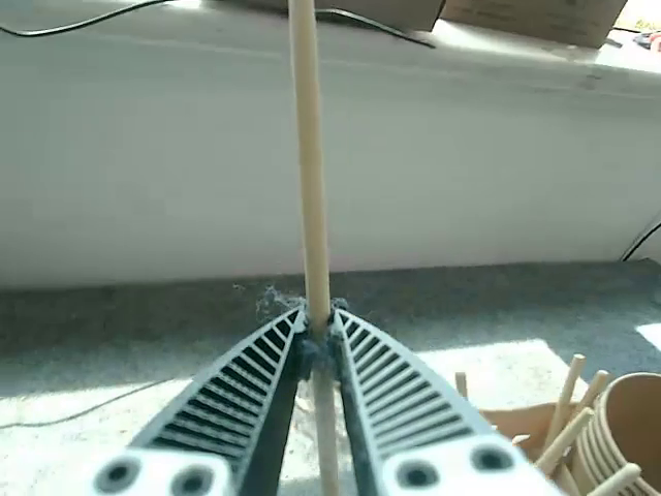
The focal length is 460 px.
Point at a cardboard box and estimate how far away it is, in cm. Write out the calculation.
Position in the image: (581, 23)
Edges: (465, 23), (614, 23)
Size in pixels = 614 - 465 = 149 px
Real size: about 15.8 cm
Depth = focal length * real size / size in pixels = 460 * 15.8 / 149 = 48.8 cm
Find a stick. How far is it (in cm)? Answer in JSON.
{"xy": [308, 102], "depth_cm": 11.4}
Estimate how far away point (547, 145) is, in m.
0.520
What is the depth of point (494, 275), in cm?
62.9
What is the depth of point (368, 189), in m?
0.499
